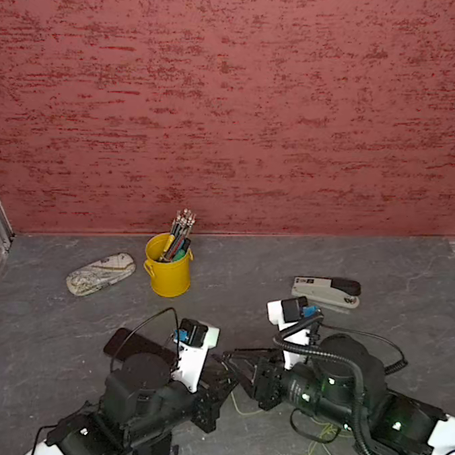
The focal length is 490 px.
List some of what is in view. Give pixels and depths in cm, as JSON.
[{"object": "yellow pen cup", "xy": [171, 279], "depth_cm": 108.4}, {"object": "patterned pencil pouch", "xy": [105, 270], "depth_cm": 112.2}, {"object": "white black stapler", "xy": [330, 292], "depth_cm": 108.9}, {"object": "pens in cup", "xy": [177, 250], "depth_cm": 104.9}]
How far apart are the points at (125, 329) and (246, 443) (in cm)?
35.9
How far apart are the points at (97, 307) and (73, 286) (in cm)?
7.1
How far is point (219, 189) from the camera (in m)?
1.15
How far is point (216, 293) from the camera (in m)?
1.13
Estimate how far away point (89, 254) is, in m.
1.22
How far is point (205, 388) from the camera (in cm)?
64.9
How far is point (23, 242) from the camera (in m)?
1.24
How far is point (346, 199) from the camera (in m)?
1.18
